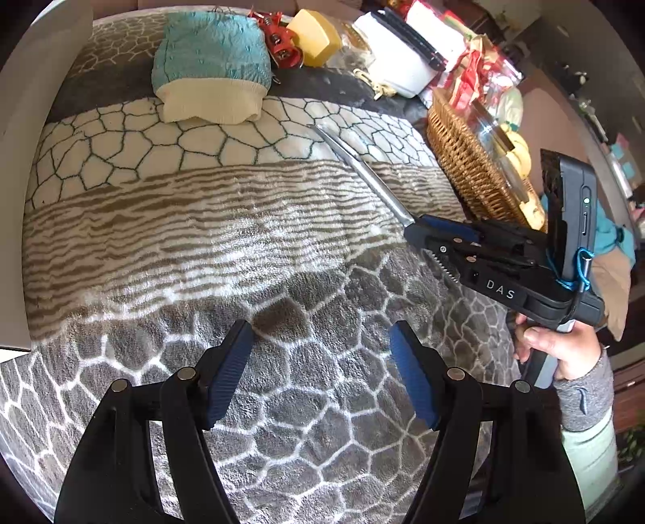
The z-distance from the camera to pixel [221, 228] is 13.8 centimetres.
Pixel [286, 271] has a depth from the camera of 14.8 centimetres.
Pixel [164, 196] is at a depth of 12.7 centimetres.
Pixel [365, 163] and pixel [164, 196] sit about 17.7 centimetres from each other.
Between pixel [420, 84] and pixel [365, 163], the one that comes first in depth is pixel [365, 163].
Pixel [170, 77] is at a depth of 13.7 centimetres.
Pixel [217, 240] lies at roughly 13.4 centimetres from the camera.
